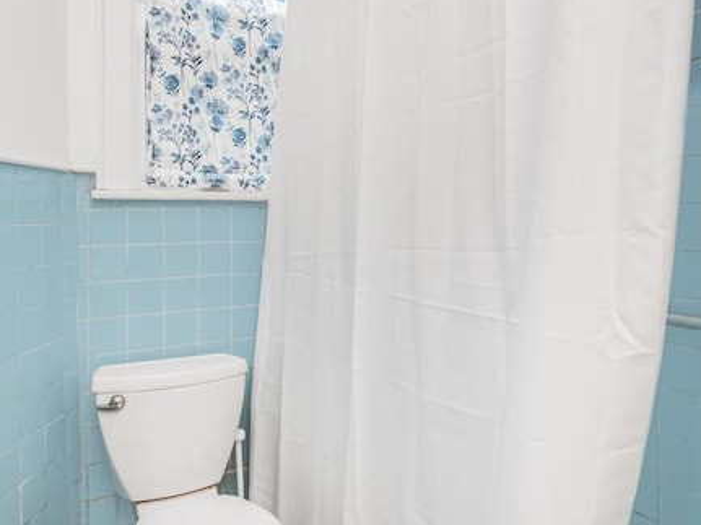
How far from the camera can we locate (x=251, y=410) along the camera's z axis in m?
1.79

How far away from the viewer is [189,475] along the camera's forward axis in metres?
1.53

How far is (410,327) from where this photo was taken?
3.64ft

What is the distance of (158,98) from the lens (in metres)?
1.66

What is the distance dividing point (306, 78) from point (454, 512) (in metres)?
1.12

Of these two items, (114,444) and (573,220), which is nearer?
(573,220)

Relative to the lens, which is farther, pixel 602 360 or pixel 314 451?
pixel 314 451

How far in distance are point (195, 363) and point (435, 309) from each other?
871 mm

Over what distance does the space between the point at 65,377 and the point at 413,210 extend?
1.15 m

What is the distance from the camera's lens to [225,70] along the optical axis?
1.75 meters

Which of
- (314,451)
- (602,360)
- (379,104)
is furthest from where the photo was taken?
(314,451)

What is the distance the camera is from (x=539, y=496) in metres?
0.78

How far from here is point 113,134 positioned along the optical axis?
1572mm

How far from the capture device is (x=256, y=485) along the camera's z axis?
1.70 meters

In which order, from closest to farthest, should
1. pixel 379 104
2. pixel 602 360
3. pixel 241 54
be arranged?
pixel 602 360
pixel 379 104
pixel 241 54

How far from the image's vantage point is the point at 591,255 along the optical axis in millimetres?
732

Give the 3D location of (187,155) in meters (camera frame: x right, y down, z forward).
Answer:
(-0.55, -0.36, 1.72)

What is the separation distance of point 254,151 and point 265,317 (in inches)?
23.2

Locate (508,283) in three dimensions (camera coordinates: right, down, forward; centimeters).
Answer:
(26, 3, 89)

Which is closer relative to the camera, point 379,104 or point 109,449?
point 379,104

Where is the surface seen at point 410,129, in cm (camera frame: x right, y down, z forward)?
(12, -28, 107)

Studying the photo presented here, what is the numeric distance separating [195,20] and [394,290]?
1196 millimetres

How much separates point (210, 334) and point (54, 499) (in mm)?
615
